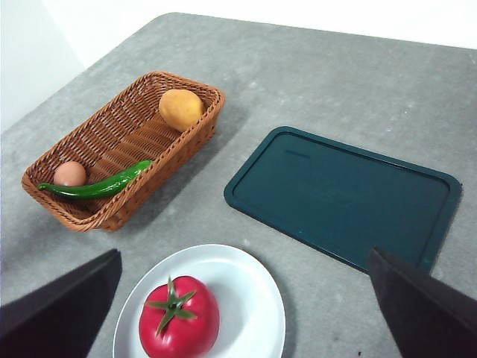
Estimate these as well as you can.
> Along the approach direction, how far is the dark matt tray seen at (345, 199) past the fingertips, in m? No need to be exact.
0.28 m
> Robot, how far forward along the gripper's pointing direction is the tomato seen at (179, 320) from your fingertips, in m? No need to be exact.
0.14 m
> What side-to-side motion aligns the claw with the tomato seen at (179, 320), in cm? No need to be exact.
left by 6 cm
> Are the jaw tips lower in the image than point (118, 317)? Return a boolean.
false
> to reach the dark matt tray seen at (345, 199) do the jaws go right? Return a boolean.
true
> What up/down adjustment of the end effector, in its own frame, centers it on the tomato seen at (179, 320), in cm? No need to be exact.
down by 16 cm
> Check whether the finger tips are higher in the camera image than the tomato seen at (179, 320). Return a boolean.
true
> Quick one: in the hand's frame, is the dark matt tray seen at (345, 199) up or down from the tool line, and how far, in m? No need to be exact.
down by 0.11 m
